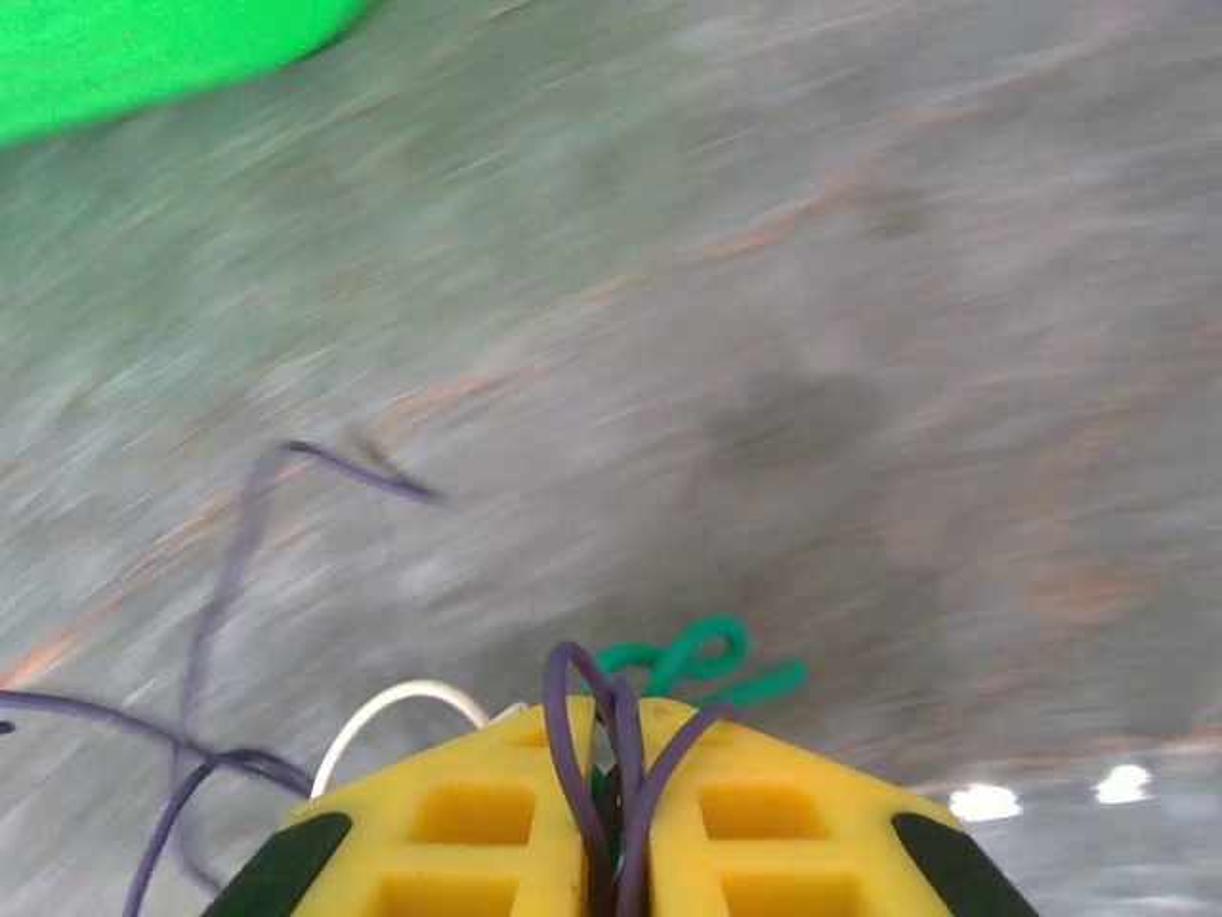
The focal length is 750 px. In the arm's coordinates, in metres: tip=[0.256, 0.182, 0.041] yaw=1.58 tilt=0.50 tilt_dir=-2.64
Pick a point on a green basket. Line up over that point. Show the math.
Green basket: pixel (83, 62)
Spot straight below the gripper: (664, 668)
Gap right in the picture ~ -0.084 m
Gap up in the picture ~ 0.094 m
Picture right, in the arm's axes = (cos(yaw), sin(yaw)) = (cos(1.58), sin(1.58)) = (-0.009, 1.000)
Picture up, in the arm's axes = (-sin(yaw), cos(yaw)) = (-1.000, -0.009)
Move = gap right * picture right + gap up * picture up = -0.084 * (-0.009, 1.000) + 0.094 * (-1.000, -0.009) = (-0.093, -0.085) m
New position = tip + move = (0.256, 0.182) + (-0.093, -0.085) = (0.163, 0.097) m
Distance to move = sqrt((-0.093)**2 + (-0.085)**2) = 0.126 m
Lined up before the move (within 0.02 m)? 0.126 >= 0.02, so no
